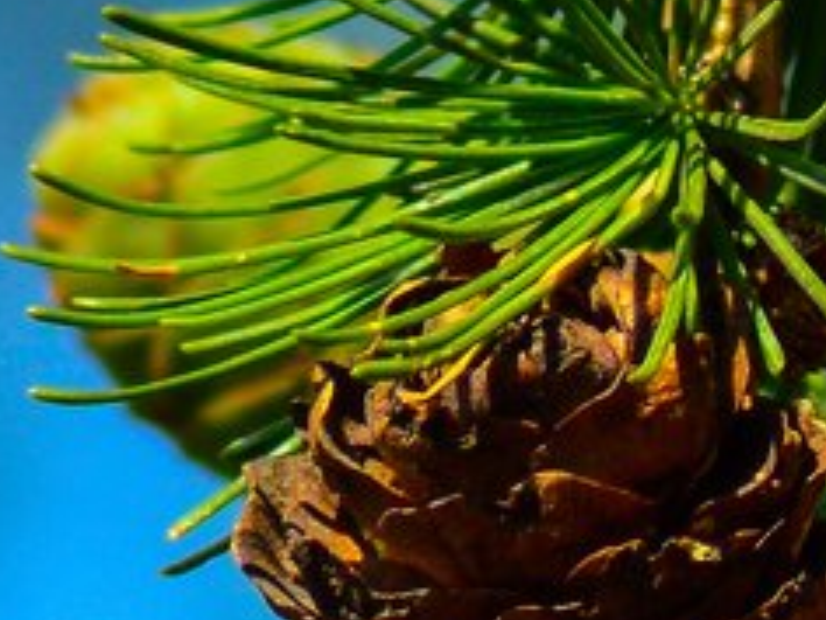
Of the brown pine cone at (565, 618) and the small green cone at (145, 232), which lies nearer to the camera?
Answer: The brown pine cone
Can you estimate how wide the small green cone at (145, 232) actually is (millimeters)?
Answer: Roughly 19 mm
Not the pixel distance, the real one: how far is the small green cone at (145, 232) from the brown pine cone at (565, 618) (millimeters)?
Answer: Roughly 68 mm
